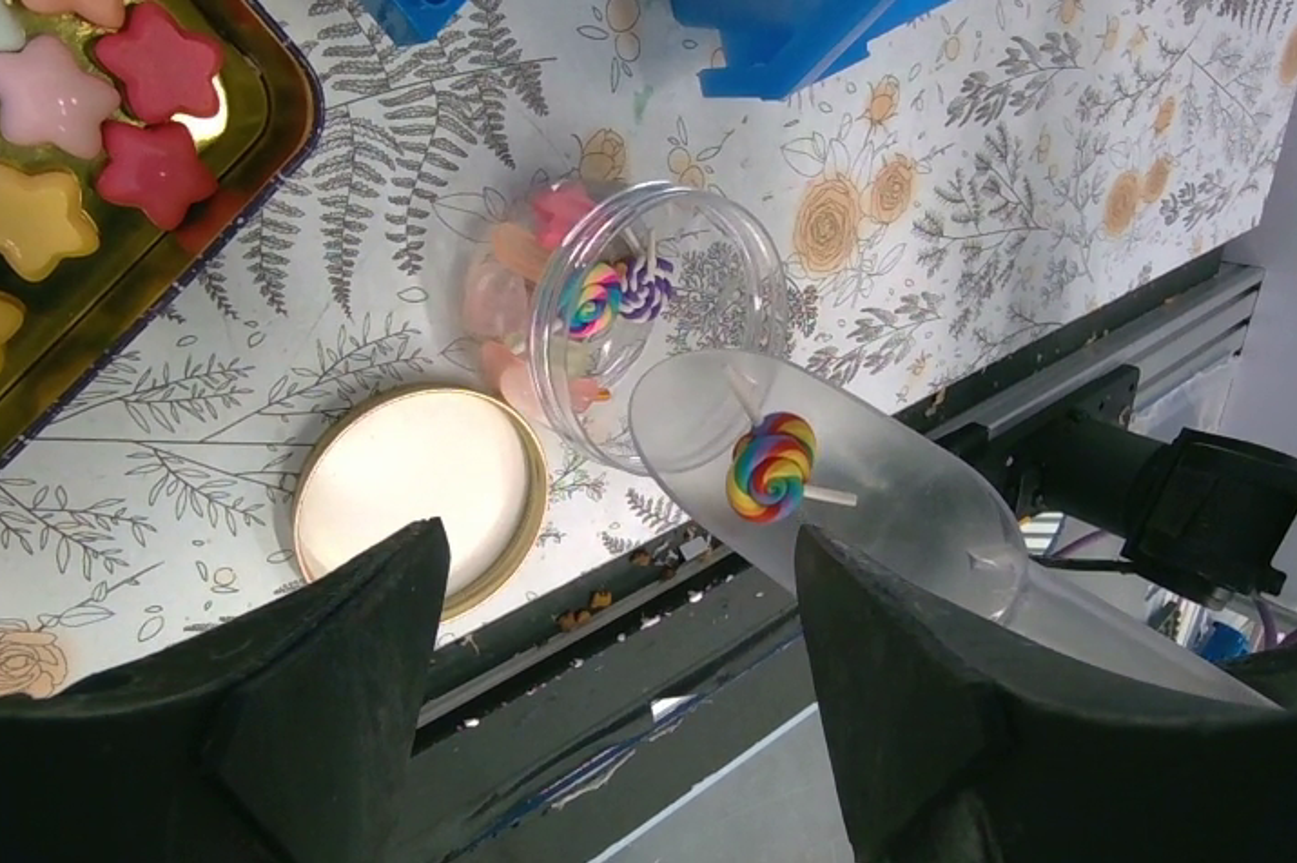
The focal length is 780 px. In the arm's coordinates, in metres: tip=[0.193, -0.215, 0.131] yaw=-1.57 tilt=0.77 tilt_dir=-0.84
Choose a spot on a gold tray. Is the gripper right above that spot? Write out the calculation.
Gold tray: at (265, 127)
Spot straight below the gripper: (395, 384)
Error right in the image ≈ -0.027 m
Error up in the image ≈ 0.074 m
Image right, in the arm's axes = (cos(yaw), sin(yaw)) = (cos(-1.57), sin(-1.57)) = (0.001, -1.000)
Image up, in the arm's axes = (-sin(yaw), cos(yaw)) = (1.000, 0.001)
Move = error right × image right + error up × image up = -0.027 × (0.001, -1.000) + 0.074 × (1.000, 0.001) = (0.074, 0.027) m
New position = tip + move = (0.193, -0.215) + (0.074, 0.027) = (0.267, -0.188) m
Length of the move = √(0.074² + 0.027²) = 0.079 m
Lined up (within 0.02 m)? 0.079 ≥ 0.02, so no
